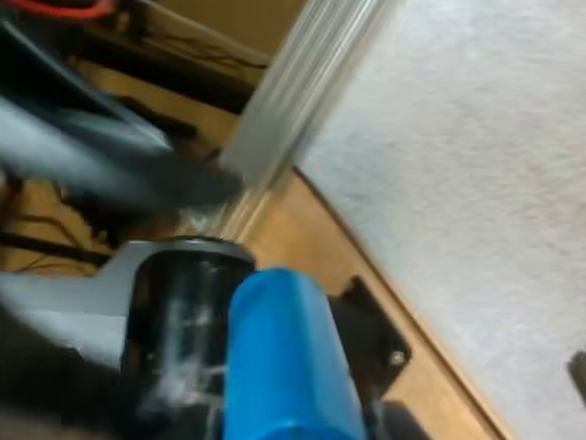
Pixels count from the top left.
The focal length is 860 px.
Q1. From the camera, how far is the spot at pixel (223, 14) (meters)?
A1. Around 2.239 meters.

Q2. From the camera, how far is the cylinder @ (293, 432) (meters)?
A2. Around 0.087 meters.

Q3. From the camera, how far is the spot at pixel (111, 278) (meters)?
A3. Around 0.489 meters.

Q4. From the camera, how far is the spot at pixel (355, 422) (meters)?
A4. Around 0.091 meters.

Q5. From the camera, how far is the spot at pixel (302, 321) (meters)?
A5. Around 0.118 meters.

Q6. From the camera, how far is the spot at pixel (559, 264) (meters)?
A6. Around 0.457 meters.

